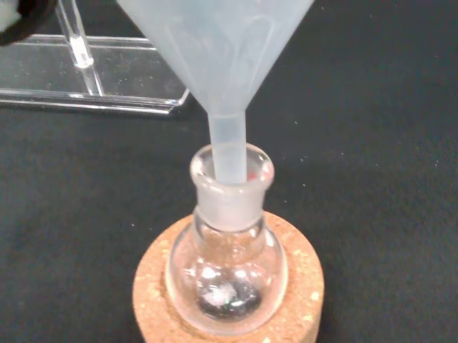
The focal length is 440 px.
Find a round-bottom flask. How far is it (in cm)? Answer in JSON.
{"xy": [226, 271], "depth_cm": 15.1}
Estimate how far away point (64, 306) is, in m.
0.206
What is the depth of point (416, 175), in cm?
25.6
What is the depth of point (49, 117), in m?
0.320
